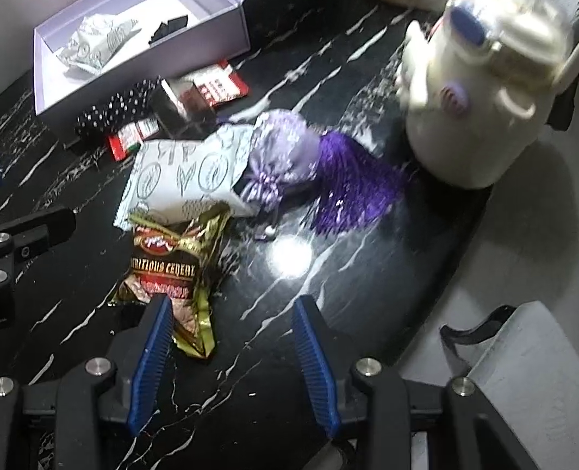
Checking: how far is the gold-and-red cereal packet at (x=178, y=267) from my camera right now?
183 millimeters, roughly.
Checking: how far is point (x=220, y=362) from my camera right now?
212 millimeters, roughly.
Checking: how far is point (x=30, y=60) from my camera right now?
328 millimeters, roughly.
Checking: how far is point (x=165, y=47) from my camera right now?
253 millimeters, roughly.
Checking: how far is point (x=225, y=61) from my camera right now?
301 millimeters, roughly.
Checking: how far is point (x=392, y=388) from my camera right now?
74 millimeters, roughly.
